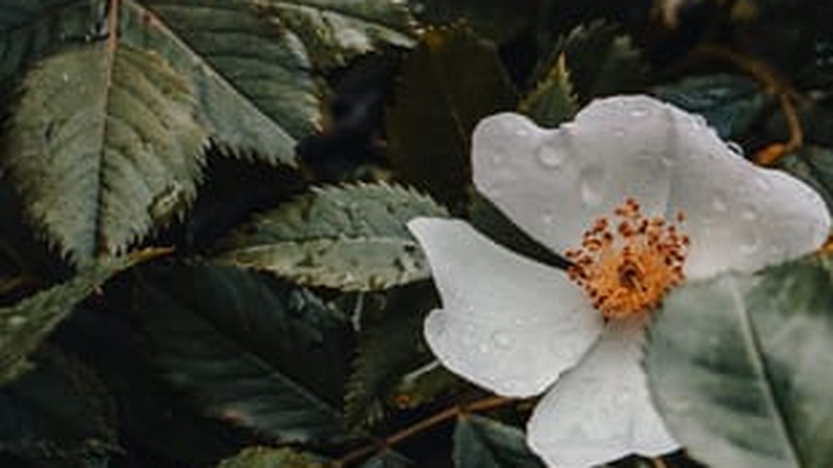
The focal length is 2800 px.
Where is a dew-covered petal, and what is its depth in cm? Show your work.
Location: (576, 165)
Endpoints: (476, 186), (667, 146)
Apparent size = √((667 - 476)² + (186 - 146)²) = 195 px
Physical size ≈ 2.5 cm
Distance from the camera = focal length · physical size / apparent size = 2800 · 2.5 / 195 = 35.9 cm
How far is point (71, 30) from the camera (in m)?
0.373
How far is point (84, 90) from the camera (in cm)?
36.3
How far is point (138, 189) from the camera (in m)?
0.353
